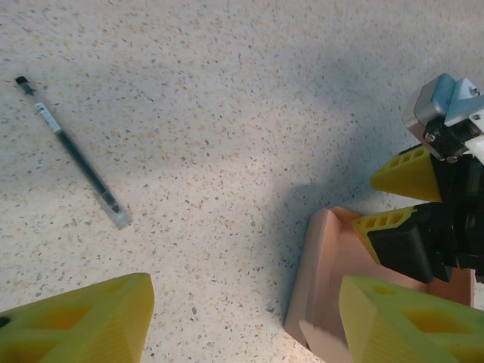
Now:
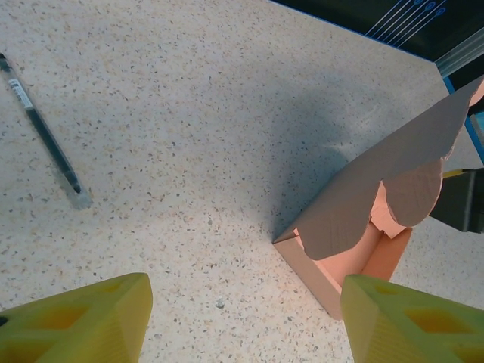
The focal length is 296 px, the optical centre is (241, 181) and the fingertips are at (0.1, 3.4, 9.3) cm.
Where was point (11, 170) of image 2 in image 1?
[53, 198]
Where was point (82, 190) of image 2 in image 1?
[120, 210]
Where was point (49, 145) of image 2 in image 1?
[82, 166]
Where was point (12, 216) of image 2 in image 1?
[61, 243]
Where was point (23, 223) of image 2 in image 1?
[72, 249]
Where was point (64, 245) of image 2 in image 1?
[112, 265]
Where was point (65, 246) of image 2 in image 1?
[113, 266]
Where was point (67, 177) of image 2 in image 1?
[105, 198]
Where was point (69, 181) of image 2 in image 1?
[107, 203]
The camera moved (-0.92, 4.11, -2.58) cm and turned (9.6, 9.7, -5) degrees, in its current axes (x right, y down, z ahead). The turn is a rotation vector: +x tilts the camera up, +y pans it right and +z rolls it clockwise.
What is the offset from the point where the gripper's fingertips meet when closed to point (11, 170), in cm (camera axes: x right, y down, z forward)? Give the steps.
Same point in image 1: (53, 198)
Lens distortion: small
Without the rotation = (53, 198) rotated by (-9.6, -9.7, 5) degrees = (-35, 233)
Disparity in y = 233 − 170 = 63 px
Pixels from centre = 233 − 181 = 52 px
Depth = (focal length × move down − pixels from centre × move ahead) ÷ disparity = (296 × 4.11 − 52 × (-2.58)) ÷ 63 = (1216.56 − (-134.16)) ÷ 63 = 1350.72 ÷ 63 = 21.4 cm
Right of the camera ≈ -16.9 cm
Down from the camera ≈ -0.8 cm
Offset = (right, down, depth) − fingertips = (-16.9, -0.8, 21.4) − (0.1, 3.4, 9.3) = (-17.0, -4.2, 12.1) cm
Would closing now pinch that exact spot? no
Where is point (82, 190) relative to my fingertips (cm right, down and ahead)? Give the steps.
Same point in image 1: (120, 210)
Lens distortion: small
Without the rotation = (120, 210) rotated by (-9.6, -9.7, 5) degrees = (47, 252)
Disparity in y = 252 − 190 = 62 px
Pixels from centre = 252 − 181 = 71 px
Depth = (focal length × move down − pixels from centre × move ahead) ÷ disparity = (296 × 4.11 − 71 × (-2.58)) ÷ 62 = (1216.56 − (-183.18)) ÷ 62 = 1399.74 ÷ 62 = 22.6 cm
Right of the camera ≈ -12.4 cm
Down from the camera ≈ 0.8 cm
Offset = (right, down, depth) − fingertips = (-12.4, 0.8, 22.6) − (0.1, 3.4, 9.3) = (-12.5, -2.6, 13.3) cm
Would closing now pinch that exact spot? no
